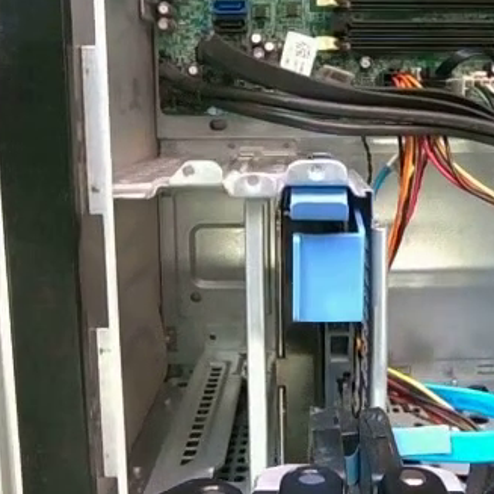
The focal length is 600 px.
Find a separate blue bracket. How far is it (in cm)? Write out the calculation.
Pixel: (328, 259)
Edges: (326, 188), (331, 321)
Size in the image = √((331 − 326)² + (321 − 188)²) = 133 px
Real size ≈ 4.0 cm
Distance from the camera = focal length × real size ÷ size in the image = 600 × 4.0 ÷ 133 = 18.0 cm
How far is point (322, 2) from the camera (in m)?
0.28
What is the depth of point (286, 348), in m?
0.18
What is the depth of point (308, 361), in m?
0.18
